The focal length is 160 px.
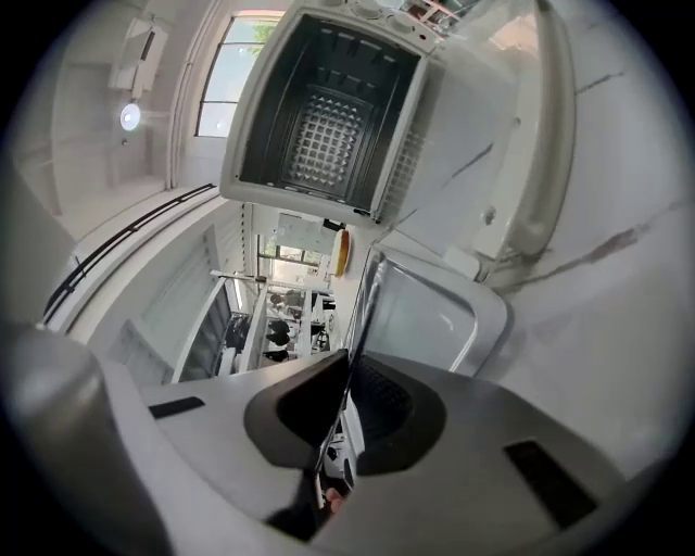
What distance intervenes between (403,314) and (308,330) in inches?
49.79

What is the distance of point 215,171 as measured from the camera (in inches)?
114.28

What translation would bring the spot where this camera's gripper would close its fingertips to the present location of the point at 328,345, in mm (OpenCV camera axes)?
(-272, 849, 1789)

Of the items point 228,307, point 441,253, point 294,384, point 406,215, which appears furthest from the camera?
point 228,307

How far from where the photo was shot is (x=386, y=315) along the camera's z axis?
230mm

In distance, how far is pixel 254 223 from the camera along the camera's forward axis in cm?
392.3

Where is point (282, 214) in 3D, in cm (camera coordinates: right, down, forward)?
(-166.6, -140.8, 370.8)

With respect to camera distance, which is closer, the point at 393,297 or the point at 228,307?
the point at 393,297

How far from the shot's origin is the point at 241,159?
182mm

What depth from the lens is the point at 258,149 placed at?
193mm

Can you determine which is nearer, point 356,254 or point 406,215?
point 406,215

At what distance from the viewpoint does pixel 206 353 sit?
106.6 cm

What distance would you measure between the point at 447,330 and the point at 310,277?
17.429ft

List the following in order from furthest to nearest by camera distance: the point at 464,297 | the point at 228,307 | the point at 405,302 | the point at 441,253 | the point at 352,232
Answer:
the point at 228,307 → the point at 352,232 → the point at 405,302 → the point at 441,253 → the point at 464,297

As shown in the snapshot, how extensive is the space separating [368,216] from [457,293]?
0.188 m

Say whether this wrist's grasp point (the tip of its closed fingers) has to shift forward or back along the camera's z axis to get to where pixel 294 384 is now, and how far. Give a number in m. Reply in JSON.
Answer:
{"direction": "back", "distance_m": 0.044}

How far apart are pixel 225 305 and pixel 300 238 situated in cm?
295.3

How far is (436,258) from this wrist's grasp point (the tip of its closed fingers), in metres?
0.128

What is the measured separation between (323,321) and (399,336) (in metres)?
2.007

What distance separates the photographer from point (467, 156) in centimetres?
12.6

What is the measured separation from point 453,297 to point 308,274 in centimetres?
530.4

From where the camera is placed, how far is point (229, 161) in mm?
176

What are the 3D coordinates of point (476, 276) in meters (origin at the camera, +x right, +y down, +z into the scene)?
(0.058, 0.002, 0.065)

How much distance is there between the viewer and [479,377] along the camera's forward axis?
90 millimetres

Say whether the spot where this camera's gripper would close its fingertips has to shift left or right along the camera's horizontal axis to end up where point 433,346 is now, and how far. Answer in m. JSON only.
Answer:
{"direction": "right", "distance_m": 0.086}

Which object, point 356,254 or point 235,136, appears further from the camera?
point 356,254

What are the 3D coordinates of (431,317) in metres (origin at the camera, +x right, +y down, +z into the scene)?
(0.080, 0.045, 0.151)
